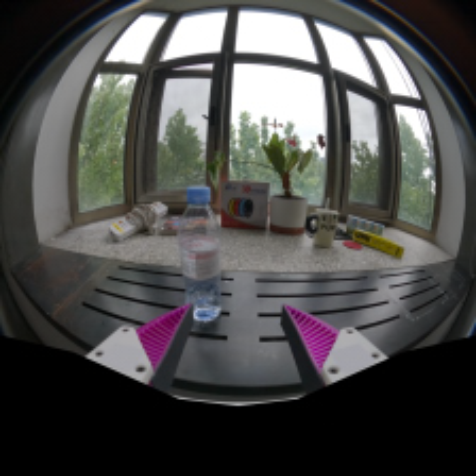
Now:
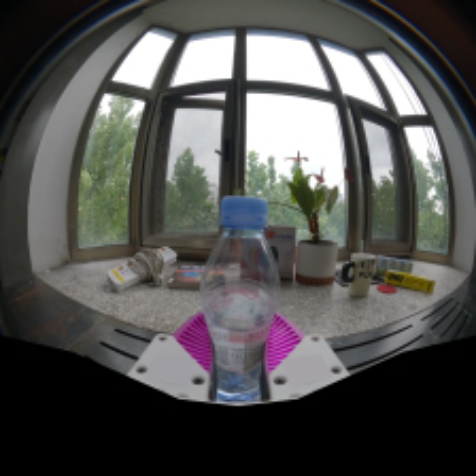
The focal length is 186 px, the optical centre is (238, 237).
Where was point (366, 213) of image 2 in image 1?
[343, 176]
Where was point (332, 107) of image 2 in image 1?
[319, 79]
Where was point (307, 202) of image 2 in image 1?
[280, 163]
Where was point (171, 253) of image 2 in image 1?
[162, 207]
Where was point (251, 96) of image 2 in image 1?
[238, 67]
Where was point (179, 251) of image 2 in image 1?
[170, 205]
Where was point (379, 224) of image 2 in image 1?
[358, 188]
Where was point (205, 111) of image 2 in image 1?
[194, 80]
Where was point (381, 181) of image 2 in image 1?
[365, 151]
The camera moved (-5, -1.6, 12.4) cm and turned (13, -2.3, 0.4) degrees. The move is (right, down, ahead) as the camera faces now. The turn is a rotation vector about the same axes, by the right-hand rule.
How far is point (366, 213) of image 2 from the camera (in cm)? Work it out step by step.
Match in image 1: (343, 176)
Lens distortion: too large to triangulate
Depth ≈ 88.3 cm
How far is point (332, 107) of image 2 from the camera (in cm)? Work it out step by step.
Match in image 1: (319, 79)
Lens distortion: too large to triangulate
Depth ≈ 91.5 cm
